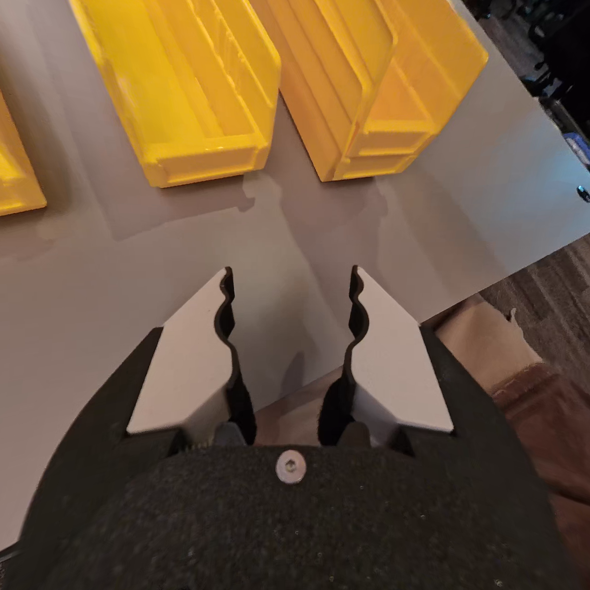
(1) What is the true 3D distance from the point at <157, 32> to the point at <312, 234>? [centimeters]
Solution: 28 centimetres.
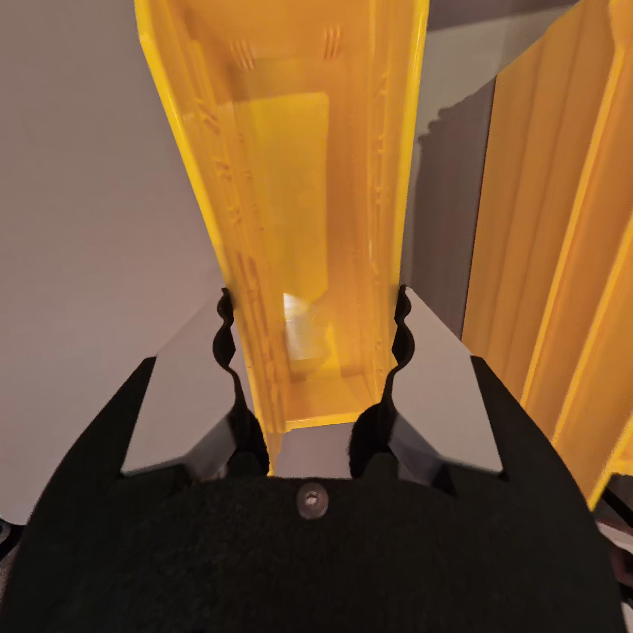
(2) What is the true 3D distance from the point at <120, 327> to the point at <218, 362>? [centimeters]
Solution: 24 centimetres.
